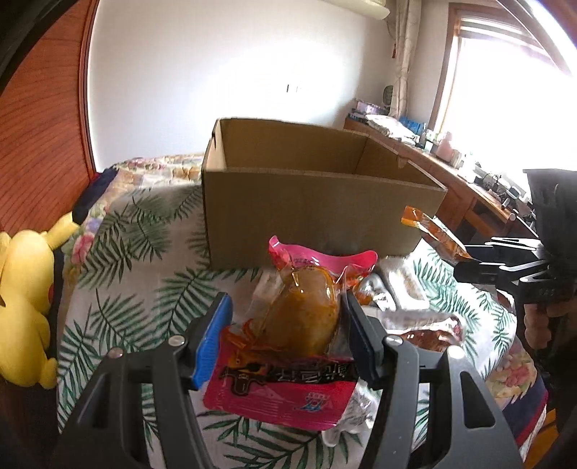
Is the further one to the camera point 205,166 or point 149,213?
point 149,213

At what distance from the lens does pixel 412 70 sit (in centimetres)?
138.4

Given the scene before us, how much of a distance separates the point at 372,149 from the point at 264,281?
0.343 m

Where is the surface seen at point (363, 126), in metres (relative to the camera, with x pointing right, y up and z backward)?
(0.710, 1.056, -1.787)

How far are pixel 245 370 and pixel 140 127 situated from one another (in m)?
2.135

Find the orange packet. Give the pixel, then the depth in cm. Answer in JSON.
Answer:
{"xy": [435, 231], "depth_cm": 15.8}

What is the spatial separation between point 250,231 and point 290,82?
1.996 m

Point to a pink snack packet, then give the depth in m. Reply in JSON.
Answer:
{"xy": [303, 314], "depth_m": 0.092}

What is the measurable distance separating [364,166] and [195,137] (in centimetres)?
180.2

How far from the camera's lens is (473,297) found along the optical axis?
262 millimetres

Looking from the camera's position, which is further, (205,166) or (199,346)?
(205,166)

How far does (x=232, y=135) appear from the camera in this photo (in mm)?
350

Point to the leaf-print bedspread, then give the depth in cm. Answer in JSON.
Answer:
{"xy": [137, 253], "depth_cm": 23.7}

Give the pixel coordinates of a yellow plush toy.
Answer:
(25,289)

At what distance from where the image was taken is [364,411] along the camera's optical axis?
129 millimetres

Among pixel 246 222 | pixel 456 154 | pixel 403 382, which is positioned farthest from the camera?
pixel 456 154

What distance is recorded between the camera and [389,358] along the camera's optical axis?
0.068 m

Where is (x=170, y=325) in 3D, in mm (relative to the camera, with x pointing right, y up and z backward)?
(-111, -82, -178)

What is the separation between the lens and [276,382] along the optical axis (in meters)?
0.093

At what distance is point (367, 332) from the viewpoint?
0.081 meters

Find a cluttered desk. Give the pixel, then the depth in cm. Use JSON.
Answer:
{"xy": [433, 152], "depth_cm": 140.4}

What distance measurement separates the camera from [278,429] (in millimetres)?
126
